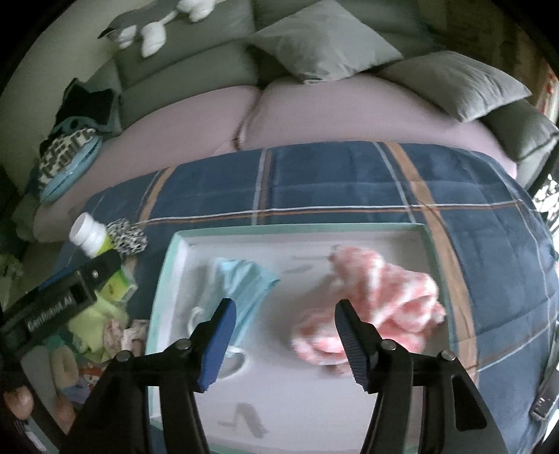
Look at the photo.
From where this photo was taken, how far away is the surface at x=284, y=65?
About 21.2 inches.
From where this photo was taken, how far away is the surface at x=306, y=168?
About 11.9 inches.
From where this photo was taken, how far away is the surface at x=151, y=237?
About 11.2 inches.
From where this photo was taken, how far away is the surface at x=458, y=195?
About 9.2 inches.
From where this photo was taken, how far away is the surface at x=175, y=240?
About 9.4 inches.
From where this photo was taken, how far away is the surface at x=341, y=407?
About 5.9 inches.
